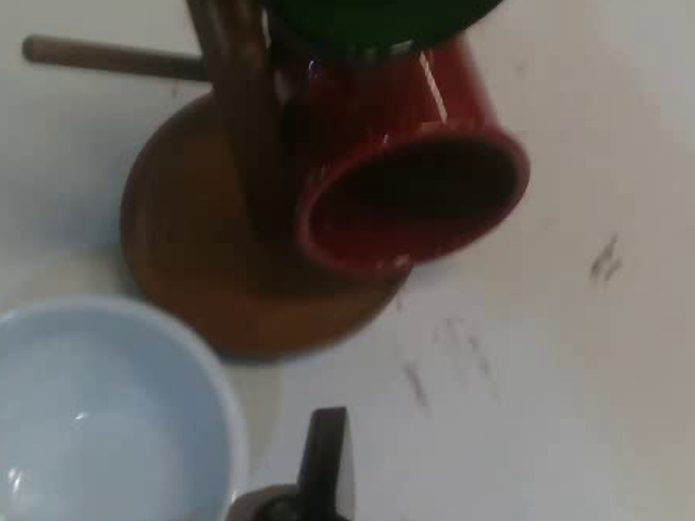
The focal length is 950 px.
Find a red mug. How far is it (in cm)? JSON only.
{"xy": [410, 167], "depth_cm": 43.9}
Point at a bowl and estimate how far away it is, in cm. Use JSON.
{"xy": [79, 421], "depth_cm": 42.7}
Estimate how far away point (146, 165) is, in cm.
47.2
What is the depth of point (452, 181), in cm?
42.8
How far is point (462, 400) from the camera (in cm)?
44.2
